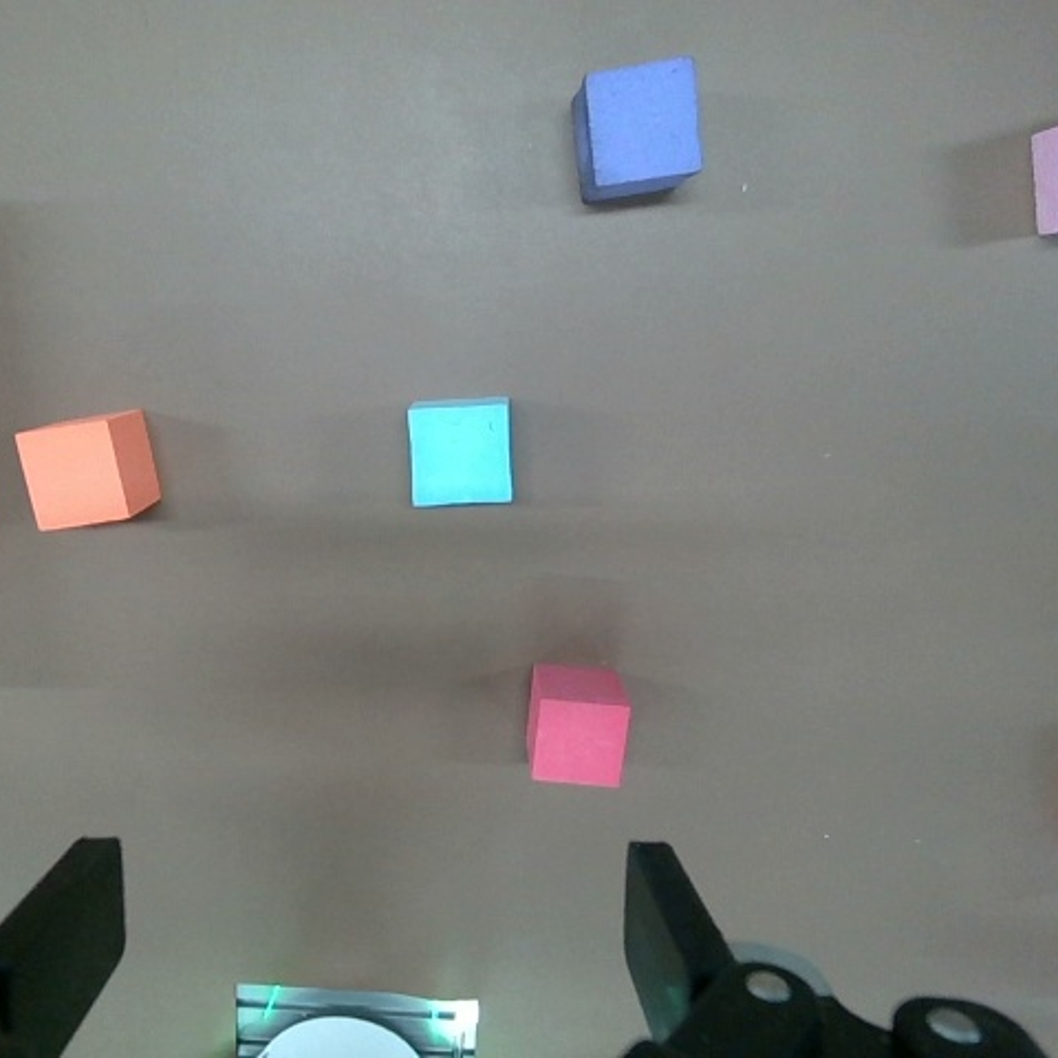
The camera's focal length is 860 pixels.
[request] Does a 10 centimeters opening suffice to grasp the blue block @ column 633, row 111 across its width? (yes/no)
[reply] Yes
